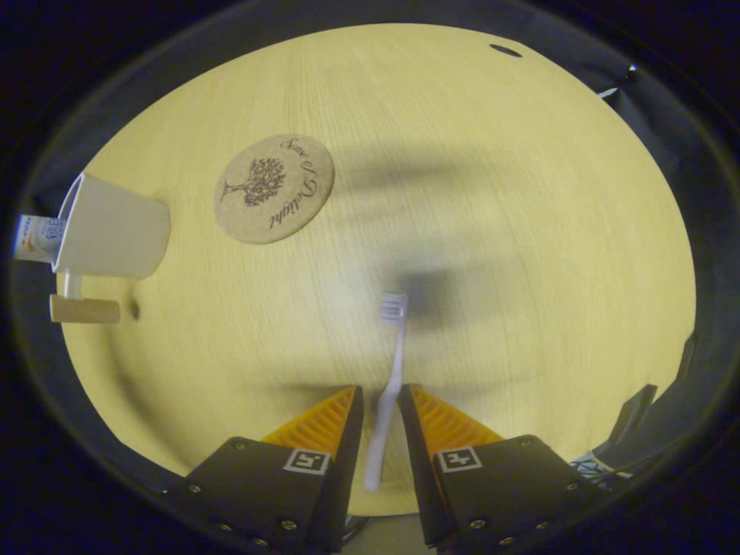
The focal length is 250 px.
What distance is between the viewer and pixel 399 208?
152 millimetres

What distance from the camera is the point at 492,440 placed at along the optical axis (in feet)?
0.233

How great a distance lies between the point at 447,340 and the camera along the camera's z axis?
0.142 m

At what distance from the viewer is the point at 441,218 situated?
14.9 cm

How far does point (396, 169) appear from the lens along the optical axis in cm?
15.4

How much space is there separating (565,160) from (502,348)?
0.190 metres

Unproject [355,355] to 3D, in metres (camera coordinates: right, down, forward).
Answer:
(-0.009, 0.054, 0.145)

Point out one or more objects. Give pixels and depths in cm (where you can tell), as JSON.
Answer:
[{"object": "coaster", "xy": [274, 190], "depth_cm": 15.5}, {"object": "desktop", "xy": [506, 230], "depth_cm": 14.5}, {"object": "toothbrush", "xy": [385, 418], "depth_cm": 13.6}, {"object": "cup", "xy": [115, 237]}]

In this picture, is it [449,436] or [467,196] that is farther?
[467,196]

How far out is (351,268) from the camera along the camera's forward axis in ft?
0.493

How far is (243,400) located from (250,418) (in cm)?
1.9

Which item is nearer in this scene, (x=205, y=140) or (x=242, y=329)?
(x=242, y=329)

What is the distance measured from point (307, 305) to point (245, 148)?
0.159 metres

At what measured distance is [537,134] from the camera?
0.482 feet

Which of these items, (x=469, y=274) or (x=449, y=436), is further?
(x=469, y=274)

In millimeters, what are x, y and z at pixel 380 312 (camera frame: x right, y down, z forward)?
(6, 24, 147)

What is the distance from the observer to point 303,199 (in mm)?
153

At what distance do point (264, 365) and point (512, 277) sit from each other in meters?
0.179
